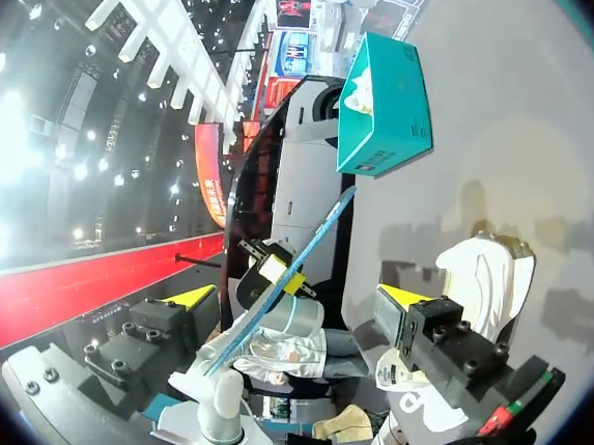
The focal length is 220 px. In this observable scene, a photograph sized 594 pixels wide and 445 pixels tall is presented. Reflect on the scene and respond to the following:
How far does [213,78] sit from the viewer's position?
6188 millimetres

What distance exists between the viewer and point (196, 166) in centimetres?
660.7

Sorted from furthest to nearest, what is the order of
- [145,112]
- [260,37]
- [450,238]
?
1. [260,37]
2. [145,112]
3. [450,238]

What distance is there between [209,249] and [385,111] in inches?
295.07

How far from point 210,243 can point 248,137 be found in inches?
146.98

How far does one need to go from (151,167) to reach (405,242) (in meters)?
6.543

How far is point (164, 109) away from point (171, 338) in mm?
7041

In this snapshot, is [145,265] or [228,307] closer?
[228,307]

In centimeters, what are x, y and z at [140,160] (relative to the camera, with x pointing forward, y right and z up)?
(468.9, -425.2, 162.6)

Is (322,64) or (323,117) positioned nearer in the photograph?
(323,117)

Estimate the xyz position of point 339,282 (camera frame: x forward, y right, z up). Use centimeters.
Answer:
(273.6, 54.6, -77.9)

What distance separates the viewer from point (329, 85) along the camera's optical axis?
265.6 centimetres

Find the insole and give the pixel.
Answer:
[312,245]

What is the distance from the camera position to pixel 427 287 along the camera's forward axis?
1.206 feet

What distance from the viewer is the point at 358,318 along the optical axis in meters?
0.754

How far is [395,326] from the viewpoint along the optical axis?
3.31 inches

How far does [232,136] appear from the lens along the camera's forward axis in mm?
6691

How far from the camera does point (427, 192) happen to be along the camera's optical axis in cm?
40.1
